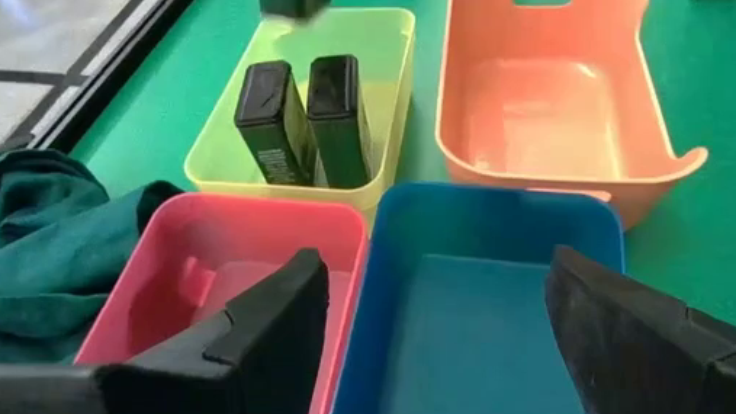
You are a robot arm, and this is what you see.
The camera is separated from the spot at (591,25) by 0.36 m.
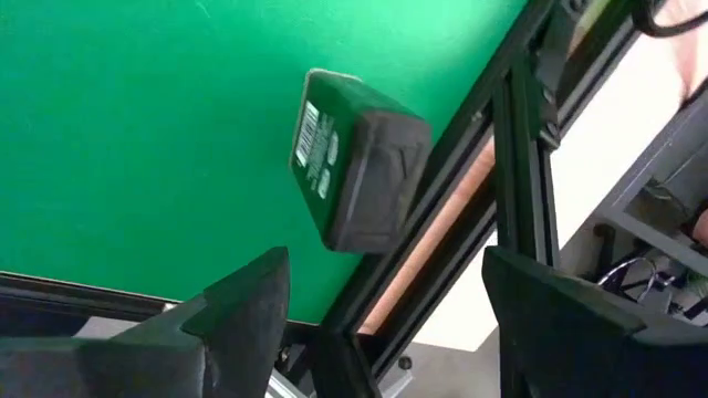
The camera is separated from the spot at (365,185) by 0.14 m.
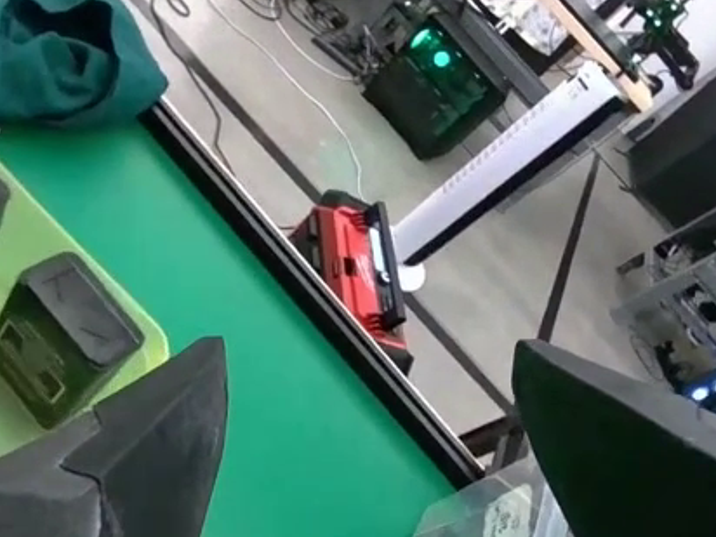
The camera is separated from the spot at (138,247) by 0.39 m.
